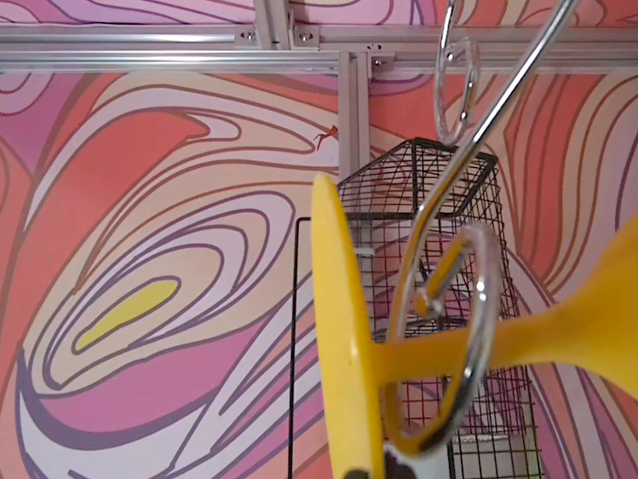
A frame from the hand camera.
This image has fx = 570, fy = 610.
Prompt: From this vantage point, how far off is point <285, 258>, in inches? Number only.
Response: 21.9

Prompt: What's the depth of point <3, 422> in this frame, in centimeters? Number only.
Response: 52.6

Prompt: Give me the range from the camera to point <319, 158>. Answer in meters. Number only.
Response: 0.589

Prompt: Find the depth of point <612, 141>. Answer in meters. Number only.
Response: 0.582

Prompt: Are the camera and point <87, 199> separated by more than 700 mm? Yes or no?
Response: no

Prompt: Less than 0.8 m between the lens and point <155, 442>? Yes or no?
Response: yes

